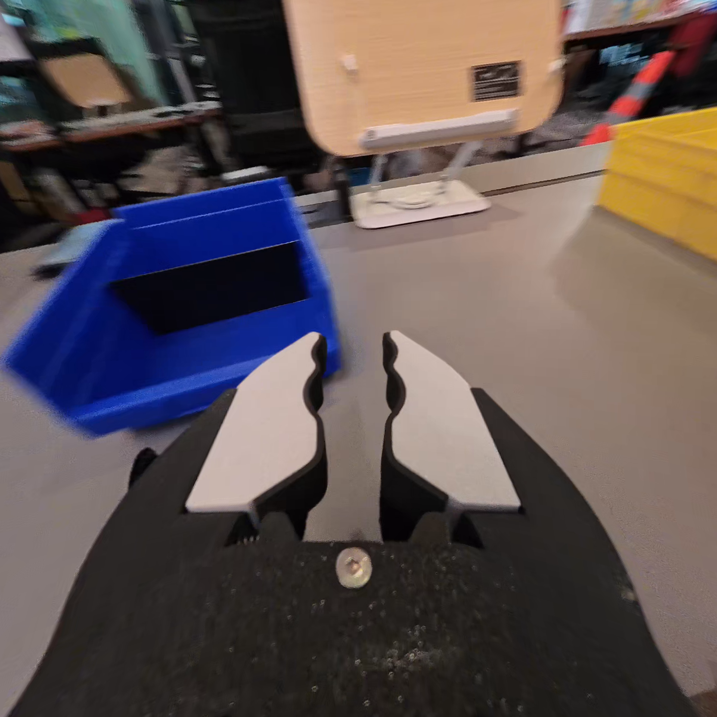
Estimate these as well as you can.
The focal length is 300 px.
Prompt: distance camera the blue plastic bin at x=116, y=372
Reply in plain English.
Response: Close to 27.5 centimeters.

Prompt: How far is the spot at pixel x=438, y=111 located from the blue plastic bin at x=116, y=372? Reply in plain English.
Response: 49.1 centimeters or so.

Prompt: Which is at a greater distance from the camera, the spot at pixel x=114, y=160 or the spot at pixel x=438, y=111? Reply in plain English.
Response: I think the spot at pixel x=114, y=160.

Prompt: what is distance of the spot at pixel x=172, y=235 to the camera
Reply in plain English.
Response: It's 40.0 centimeters away.

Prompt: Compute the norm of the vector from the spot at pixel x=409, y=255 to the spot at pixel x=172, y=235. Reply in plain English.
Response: 32.3 centimeters

